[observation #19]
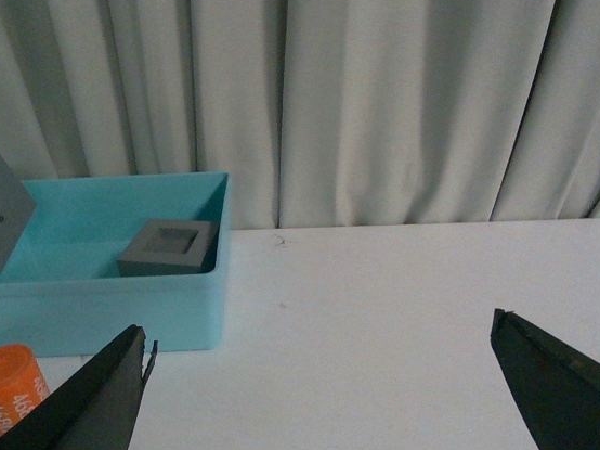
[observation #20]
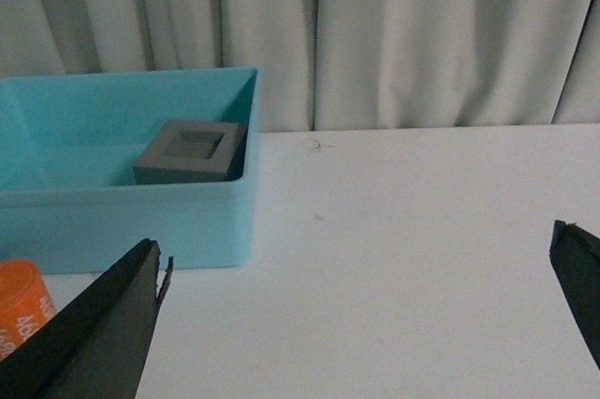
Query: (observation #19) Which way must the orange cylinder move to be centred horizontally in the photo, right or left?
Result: Right.
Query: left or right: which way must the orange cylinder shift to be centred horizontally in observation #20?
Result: Right.
